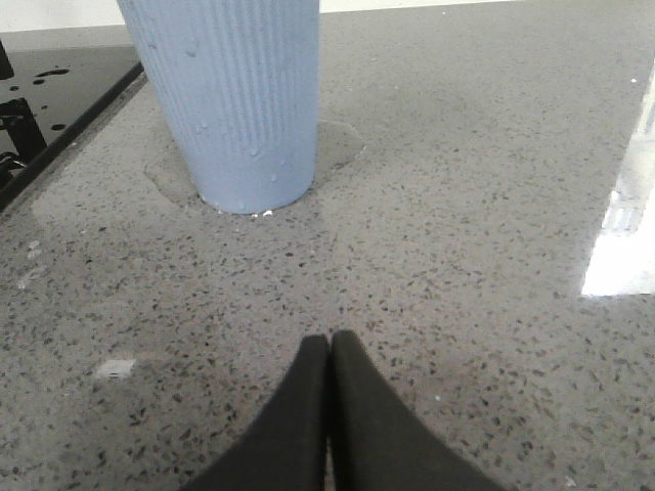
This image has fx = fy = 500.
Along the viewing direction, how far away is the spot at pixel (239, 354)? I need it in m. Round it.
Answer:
0.16m
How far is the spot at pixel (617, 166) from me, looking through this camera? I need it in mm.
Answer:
244mm
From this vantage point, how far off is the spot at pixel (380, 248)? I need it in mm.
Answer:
204mm
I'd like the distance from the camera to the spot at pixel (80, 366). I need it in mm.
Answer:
164mm
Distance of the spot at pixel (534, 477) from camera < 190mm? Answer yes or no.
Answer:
yes
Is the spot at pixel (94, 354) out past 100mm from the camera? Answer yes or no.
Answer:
yes
